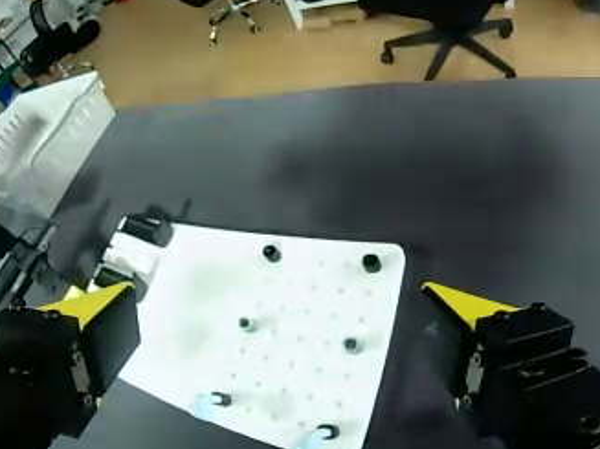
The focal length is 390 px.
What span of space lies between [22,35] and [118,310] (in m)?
4.926

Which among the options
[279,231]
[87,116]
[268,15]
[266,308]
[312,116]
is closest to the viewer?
[266,308]

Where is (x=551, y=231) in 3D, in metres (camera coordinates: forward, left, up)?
(0.240, -0.181, -0.013)

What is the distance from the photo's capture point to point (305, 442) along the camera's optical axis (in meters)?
0.226

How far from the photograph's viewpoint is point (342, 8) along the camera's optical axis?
1.836 meters

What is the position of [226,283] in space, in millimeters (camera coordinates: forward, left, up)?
(313, 59, -49)

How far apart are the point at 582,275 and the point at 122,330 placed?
26.9cm

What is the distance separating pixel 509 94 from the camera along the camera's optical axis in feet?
1.028

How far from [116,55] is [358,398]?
10.919ft

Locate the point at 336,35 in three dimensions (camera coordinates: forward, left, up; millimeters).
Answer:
(1785, -191, 944)

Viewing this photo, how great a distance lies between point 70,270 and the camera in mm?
402

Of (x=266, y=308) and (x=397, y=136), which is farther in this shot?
(x=397, y=136)

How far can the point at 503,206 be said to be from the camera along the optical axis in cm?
26.6

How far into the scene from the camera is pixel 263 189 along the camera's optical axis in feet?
1.192

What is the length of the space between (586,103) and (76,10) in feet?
17.520

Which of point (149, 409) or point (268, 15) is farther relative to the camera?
point (268, 15)

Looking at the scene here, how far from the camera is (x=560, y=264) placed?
226 mm

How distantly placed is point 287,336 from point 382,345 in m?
0.068

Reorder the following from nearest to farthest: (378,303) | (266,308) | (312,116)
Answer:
(378,303)
(266,308)
(312,116)

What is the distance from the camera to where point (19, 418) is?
5.1 cm

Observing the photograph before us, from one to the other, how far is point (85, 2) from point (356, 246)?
5279 millimetres

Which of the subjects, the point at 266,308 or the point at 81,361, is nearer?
the point at 81,361

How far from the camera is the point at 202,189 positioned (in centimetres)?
39.2
